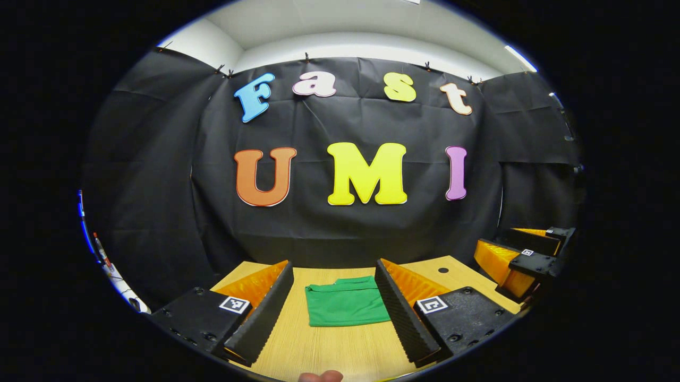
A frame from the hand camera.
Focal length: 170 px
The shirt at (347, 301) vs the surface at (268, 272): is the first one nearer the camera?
No
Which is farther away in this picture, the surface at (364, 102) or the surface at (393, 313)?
The surface at (364, 102)
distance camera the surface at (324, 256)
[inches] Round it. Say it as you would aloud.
Twenty-seven inches
